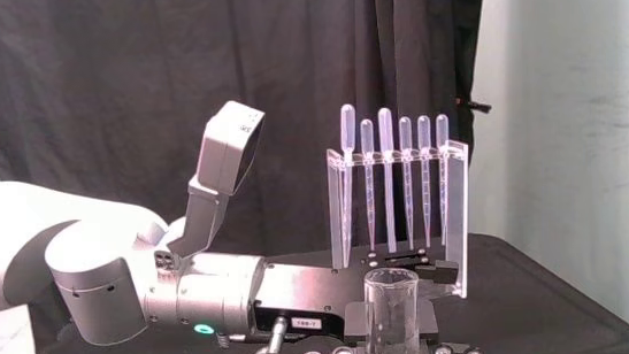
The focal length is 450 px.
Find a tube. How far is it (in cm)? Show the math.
Position in the image: (392, 335)
Endpoints: (366, 346), (419, 346)
Size in pixels = 419 - 366 = 53 px
Real size ≈ 1.7 cm
Distance = focal length * real size / size in pixels = 450 * 1.7 / 53 = 14.4 cm
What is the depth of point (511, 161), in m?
1.244
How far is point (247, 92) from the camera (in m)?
1.168
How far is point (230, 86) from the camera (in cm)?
116.3
